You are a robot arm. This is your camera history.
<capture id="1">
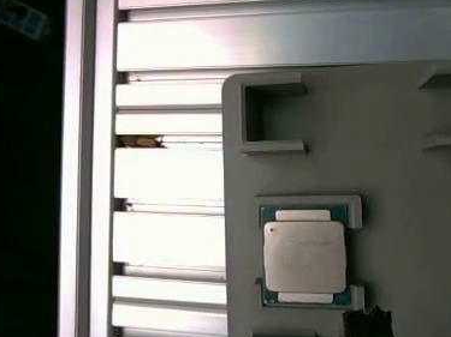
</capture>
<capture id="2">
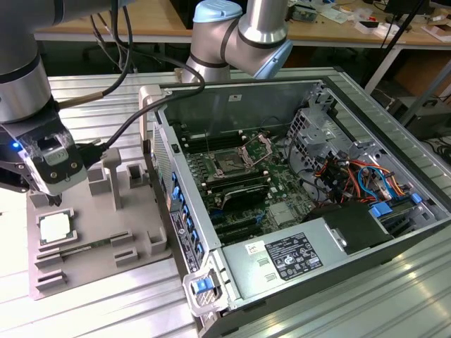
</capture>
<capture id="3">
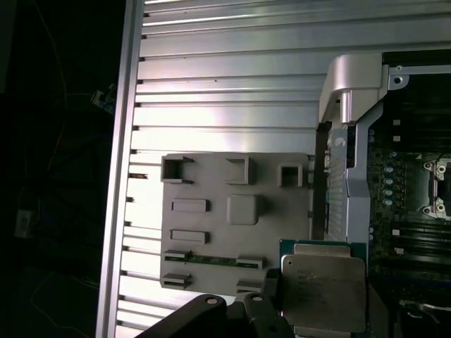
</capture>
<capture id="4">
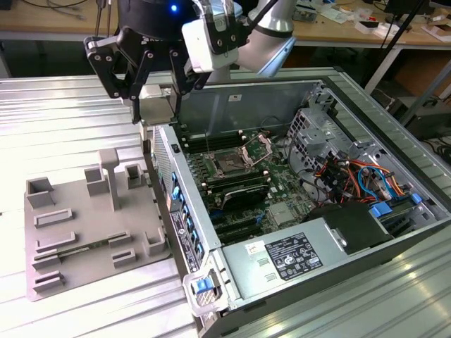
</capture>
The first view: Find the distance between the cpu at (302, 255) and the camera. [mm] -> 244 mm
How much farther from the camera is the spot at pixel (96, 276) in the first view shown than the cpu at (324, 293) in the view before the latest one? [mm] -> 168 mm
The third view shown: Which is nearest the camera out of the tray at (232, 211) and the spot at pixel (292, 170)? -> The tray at (232, 211)
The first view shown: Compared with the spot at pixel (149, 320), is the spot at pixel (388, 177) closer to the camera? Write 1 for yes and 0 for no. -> 1
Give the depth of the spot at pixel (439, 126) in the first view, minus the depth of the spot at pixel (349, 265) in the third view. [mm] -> 117 mm
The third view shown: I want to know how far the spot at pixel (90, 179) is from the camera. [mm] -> 1446 mm
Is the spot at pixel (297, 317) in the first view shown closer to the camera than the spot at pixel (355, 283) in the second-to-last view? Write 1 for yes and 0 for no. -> 0
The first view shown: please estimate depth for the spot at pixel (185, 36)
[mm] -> 283 mm
